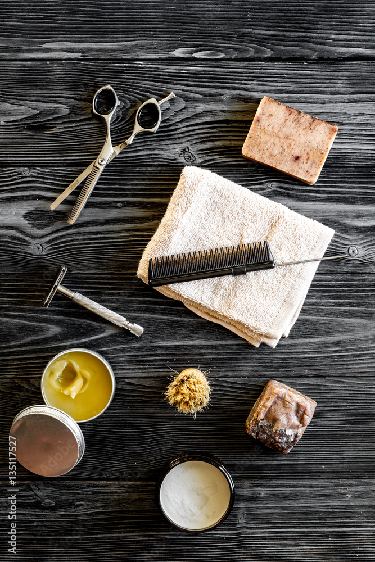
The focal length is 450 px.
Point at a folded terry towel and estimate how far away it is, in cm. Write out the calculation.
Pixel: (233, 225)
Endpoints: (174, 191), (299, 311)
Apparent size = sqrt((299 - 174)^2 + (311 - 191)^2) = 173 px
Physical size: about 17.1 cm
Distance from the camera = focal length * physical size / apparent size = 450 * 17.1 / 173 = 44.5 cm
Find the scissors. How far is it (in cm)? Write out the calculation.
Pixel: (110, 151)
Endpoints: (67, 221), (171, 93)
Apparent size = sqrt((171 - 67)^2 + (221 - 93)^2) = 165 px
Physical size: about 16.6 cm
Distance from the camera = focal length * physical size / apparent size = 450 * 16.6 / 165 = 45.3 cm
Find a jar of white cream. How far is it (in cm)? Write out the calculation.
Pixel: (195, 492)
Endpoints: (192, 453), (198, 532)
Apparent size = sqrt((198 - 192)^2 + (532 - 453)^2) = 79 px
Physical size: about 7.9 cm
Distance from the camera = focal length * physical size / apparent size = 450 * 7.9 / 79 = 45.0 cm
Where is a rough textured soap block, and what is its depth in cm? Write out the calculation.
Pixel: (288, 140)
Endpoints: (251, 123), (325, 156)
Apparent size = sqrt((325 - 251)^2 + (156 - 123)^2) = 81 px
Physical size: about 8.0 cm
Distance from the camera = focal length * physical size / apparent size = 450 * 8.0 / 81 = 44.4 cm
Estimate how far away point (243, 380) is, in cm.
47.0
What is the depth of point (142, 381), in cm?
47.0
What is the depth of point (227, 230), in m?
0.451
